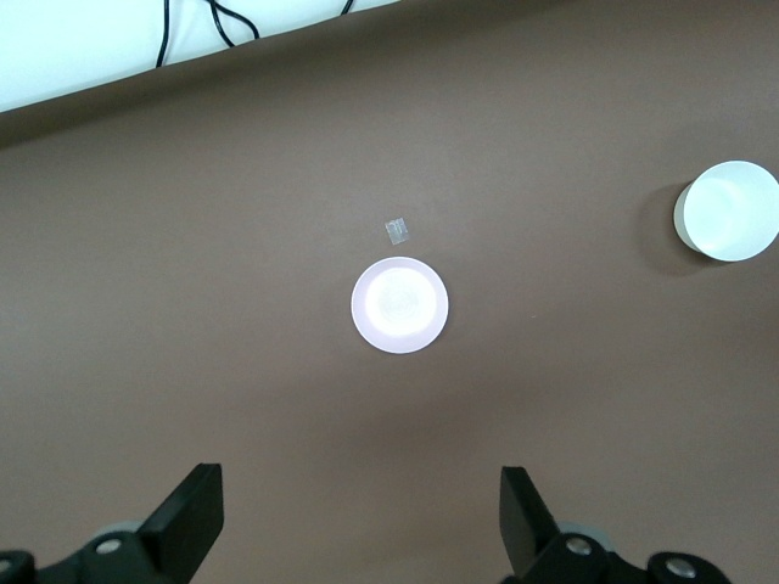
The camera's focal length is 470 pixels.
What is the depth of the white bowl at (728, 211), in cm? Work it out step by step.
True size ≈ 12.4 cm
Edges: (726, 162), (726, 262)
Size in pixels = 262 - 162 = 100 px
Distance from the camera = focal length × true size / size in pixels = 470 × 12.4 / 100 = 58.3 cm
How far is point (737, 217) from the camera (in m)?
0.593
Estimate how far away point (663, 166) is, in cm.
59.8
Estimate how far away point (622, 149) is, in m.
0.599
